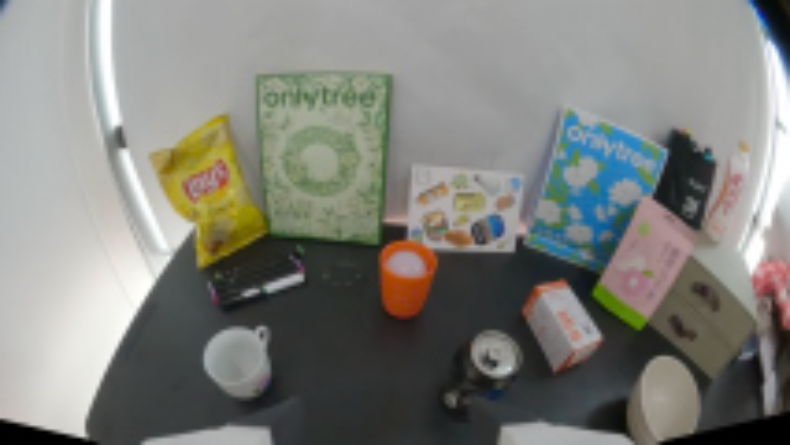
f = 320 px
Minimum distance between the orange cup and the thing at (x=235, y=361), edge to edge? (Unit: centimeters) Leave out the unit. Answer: 15.9
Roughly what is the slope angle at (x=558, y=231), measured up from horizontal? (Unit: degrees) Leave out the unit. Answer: 88
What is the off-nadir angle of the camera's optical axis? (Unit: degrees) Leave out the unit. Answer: 54
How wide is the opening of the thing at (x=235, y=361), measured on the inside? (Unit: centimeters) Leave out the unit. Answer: 6.5
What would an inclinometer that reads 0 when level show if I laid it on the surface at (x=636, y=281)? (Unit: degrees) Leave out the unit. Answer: 76
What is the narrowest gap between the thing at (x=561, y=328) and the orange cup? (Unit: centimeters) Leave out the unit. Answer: 14.5
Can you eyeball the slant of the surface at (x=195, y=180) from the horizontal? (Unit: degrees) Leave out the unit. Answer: 64
